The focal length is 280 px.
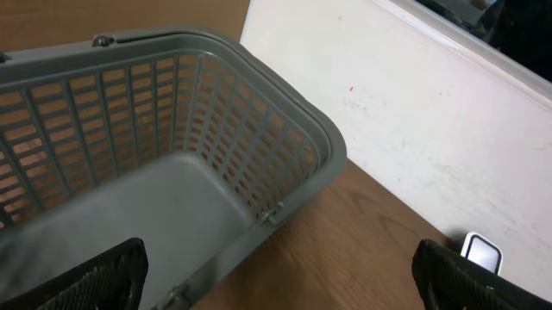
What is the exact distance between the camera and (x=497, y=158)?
0.547 meters

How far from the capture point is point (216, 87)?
439 mm

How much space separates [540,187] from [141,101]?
28.30 inches

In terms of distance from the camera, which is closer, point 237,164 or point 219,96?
point 219,96

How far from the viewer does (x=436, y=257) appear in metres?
0.081

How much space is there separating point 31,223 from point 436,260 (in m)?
0.504

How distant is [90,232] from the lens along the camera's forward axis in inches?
16.20

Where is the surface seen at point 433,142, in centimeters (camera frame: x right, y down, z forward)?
(34.0, -2.8, 61.2)

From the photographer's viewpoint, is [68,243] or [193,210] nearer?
[68,243]

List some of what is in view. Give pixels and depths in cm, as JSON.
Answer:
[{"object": "scanner", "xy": [482, 252], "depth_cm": 57.8}]

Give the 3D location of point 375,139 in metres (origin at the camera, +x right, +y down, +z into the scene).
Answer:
(0.240, -0.040, 0.692)

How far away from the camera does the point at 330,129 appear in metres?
0.353

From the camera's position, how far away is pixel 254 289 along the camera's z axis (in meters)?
0.464

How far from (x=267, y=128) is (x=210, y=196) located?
0.618 feet

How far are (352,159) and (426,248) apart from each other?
0.692 metres

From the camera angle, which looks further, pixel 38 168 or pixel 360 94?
pixel 360 94

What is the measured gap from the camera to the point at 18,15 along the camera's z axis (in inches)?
14.23

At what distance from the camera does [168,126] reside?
18.94 inches
